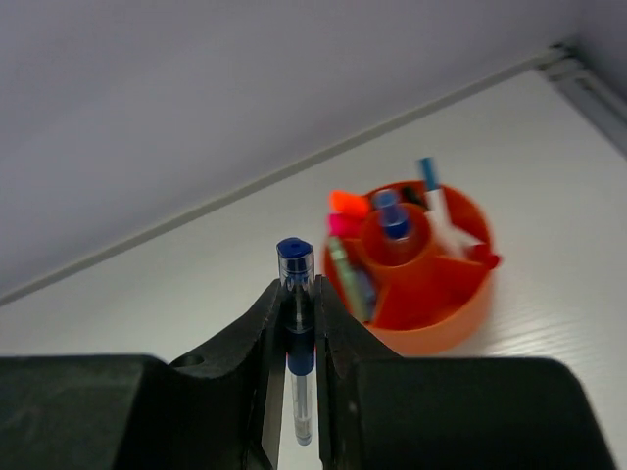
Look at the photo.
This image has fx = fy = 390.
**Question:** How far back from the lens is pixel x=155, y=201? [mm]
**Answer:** approx. 613 mm

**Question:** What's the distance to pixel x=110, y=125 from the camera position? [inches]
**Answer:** approx. 19.7 in

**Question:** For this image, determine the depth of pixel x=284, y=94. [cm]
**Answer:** approx. 51.7 cm

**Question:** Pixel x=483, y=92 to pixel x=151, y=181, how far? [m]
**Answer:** approx. 0.493 m

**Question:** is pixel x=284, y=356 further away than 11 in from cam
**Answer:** no

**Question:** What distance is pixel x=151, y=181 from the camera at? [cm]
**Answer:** approx. 58.4 cm

